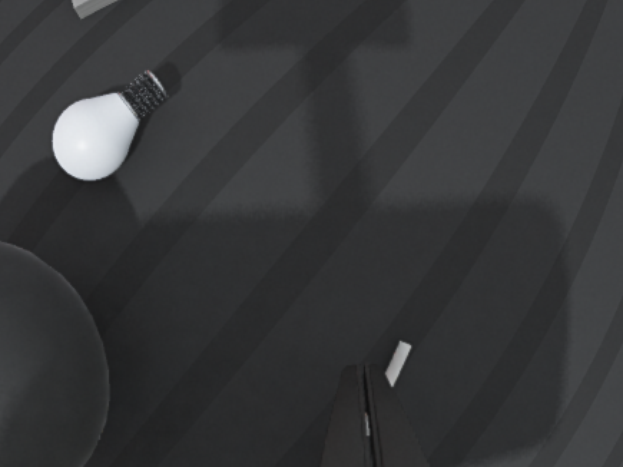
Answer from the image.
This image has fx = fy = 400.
Input: Does the surface at (363, 33) or the bulb near (103, 128) sit farther from the camera? Use a full sentence.
Output: Looking at the surface at (363, 33) and the bulb near (103, 128), the one further back is the surface at (363, 33).
Input: For this image, determine the depth of the surface at (430, 52). Roughly is fine. Use a full sentence.
Output: The surface at (430, 52) sits 0.13 meters from the camera.
Input: Are the camera and the surface at (615, 33) separated by more than 0.25 meters?
Output: no
Input: Guess how far the surface at (237, 315) is from the lens. Roughly is fine. Use a full sentence.
Output: The camera is separated from the surface at (237, 315) by 0.11 meters.
Input: For this image, determine the depth of the surface at (255, 313). Roughly is fine. Use a full sentence.
Output: The surface at (255, 313) is at a depth of 0.11 meters.
Input: Is the camera more than 0.2 meters away from the surface at (438, 211)?
Output: no
Input: Guess how far the surface at (430, 363) is from the lens. Roughly is fine. Use a full sentence.
Output: The surface at (430, 363) lies at roughly 0.12 meters from the camera.
Input: How long would a straight line from the bulb near (103, 128) to the surface at (430, 52) be? Roughly is fine. Use a full sentence.
Output: A string stretched from the bulb near (103, 128) to the surface at (430, 52) would measure 0.11 meters.
